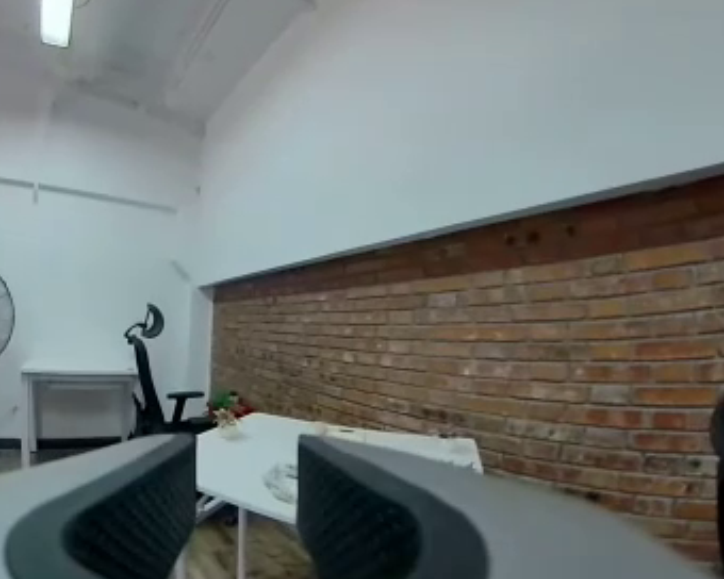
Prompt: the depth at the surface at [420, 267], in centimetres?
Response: 130.0 centimetres.

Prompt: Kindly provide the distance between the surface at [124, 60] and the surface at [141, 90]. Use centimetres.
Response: 37.2 centimetres.

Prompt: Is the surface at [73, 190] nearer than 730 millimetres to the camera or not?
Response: No.

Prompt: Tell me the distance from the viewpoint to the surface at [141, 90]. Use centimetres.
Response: 211.8 centimetres.

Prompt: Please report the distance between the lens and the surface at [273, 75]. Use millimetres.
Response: 1876 millimetres.

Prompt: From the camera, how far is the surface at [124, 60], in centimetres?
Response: 176.2 centimetres.

